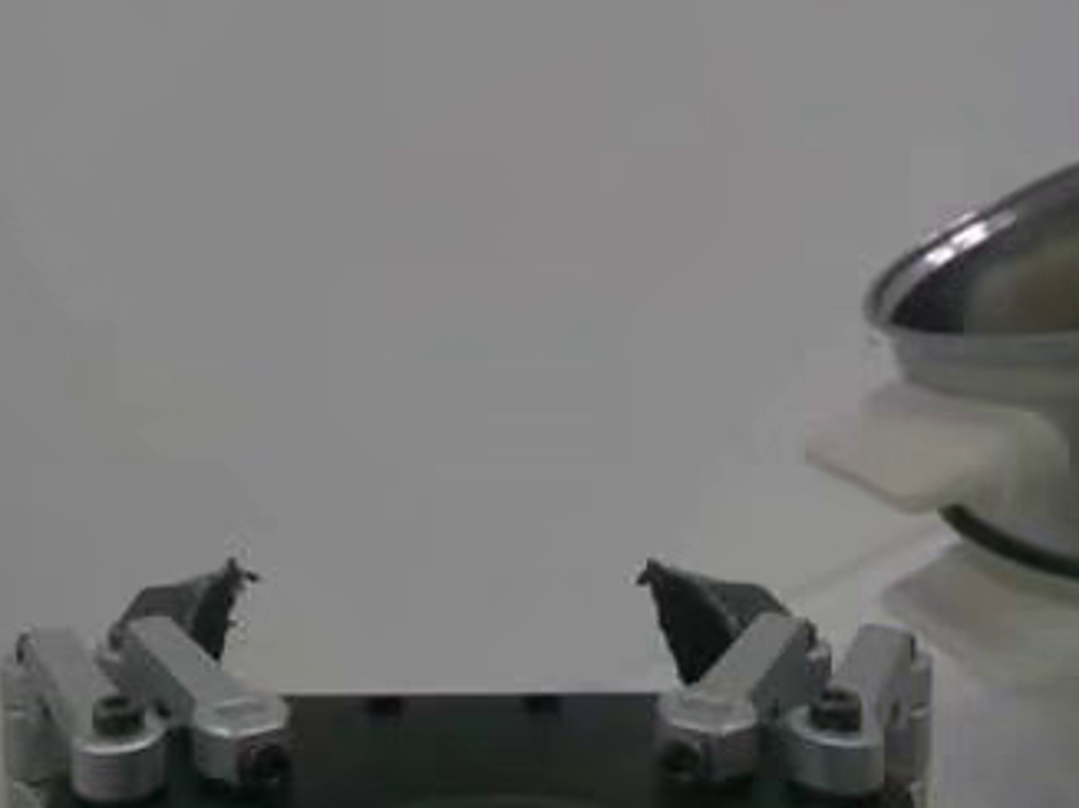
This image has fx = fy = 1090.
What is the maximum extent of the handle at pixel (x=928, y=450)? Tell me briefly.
Looks like 2.9 inches.
